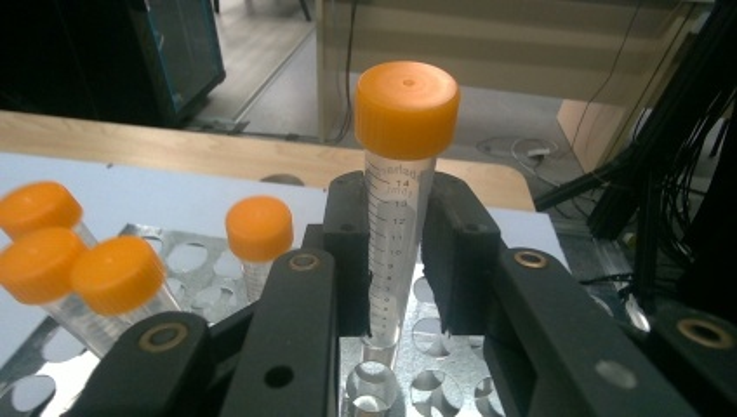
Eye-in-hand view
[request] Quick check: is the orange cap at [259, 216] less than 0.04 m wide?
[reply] Yep
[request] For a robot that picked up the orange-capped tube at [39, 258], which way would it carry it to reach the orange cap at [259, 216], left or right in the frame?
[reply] Right
